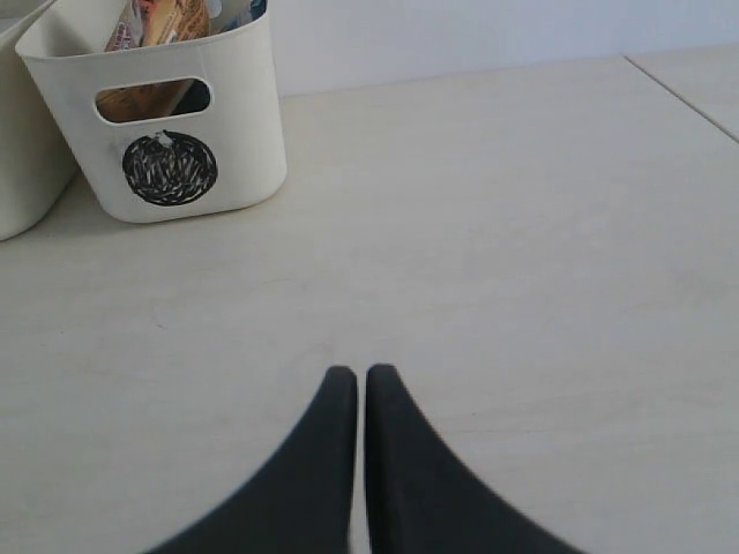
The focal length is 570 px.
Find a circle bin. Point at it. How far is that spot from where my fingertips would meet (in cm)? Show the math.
Where the fingertips would meet: at (364, 404), depth ≈ 12.0 cm
Circle bin: at (211, 161), depth ≈ 43.6 cm
Ahead = object depth − fingertip depth = 43.6 − 12.0 = 31.6 cm
Right of the fingertips ≈ -11.8 cm
Down from the fingertips ≈ -10.2 cm
Straight-line distance = √(ahead² + right² + down²) = √(31.6² + (-11.8)² + (-10.2)²) = 35.2 cm
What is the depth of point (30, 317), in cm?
39.2
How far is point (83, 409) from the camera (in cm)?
32.7
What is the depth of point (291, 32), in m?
0.61
